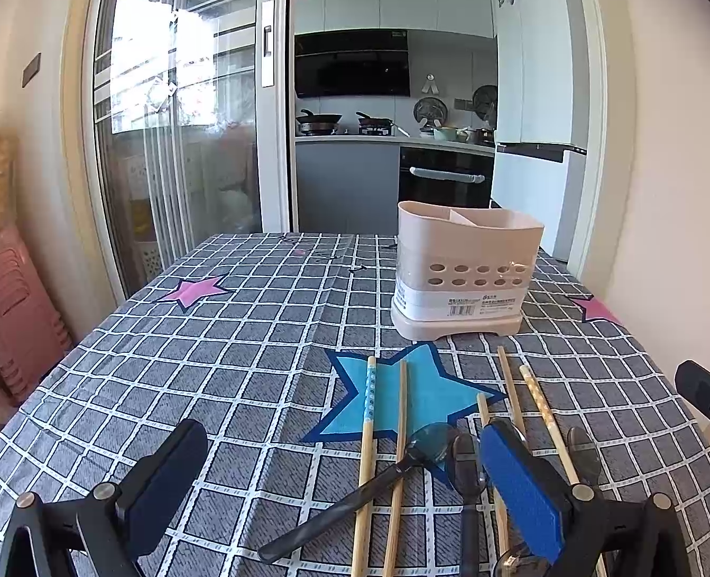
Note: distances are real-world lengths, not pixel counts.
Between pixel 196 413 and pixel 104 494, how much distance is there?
20.2cm

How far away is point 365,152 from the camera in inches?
75.92

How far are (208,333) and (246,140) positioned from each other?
1.672 feet

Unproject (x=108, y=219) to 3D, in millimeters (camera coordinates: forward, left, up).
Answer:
(812, 781, 251)

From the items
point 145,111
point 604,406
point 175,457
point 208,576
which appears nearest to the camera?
point 175,457

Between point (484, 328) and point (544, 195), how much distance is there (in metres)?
0.628

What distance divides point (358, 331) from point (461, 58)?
2.505 metres

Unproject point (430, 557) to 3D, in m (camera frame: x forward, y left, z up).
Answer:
(0.135, -0.045, -0.149)

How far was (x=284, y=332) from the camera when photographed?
0.344 meters

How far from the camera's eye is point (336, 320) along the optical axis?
1.209ft

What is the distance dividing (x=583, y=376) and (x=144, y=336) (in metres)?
0.503

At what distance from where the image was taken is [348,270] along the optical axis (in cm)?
50.0

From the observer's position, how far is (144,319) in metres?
0.367

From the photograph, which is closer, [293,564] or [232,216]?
[293,564]

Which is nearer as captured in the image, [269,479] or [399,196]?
[269,479]

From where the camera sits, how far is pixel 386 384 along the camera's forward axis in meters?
0.275

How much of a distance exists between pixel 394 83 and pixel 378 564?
2.575 m

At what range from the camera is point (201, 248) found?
61.6 cm

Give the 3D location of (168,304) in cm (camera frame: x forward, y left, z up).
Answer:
(40.5, 26.0, -1.6)

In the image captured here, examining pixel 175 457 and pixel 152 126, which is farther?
pixel 152 126

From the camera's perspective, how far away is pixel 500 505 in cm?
16.0

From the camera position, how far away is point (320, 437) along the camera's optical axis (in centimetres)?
22.0

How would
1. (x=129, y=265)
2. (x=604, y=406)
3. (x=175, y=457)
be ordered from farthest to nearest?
(x=129, y=265), (x=604, y=406), (x=175, y=457)
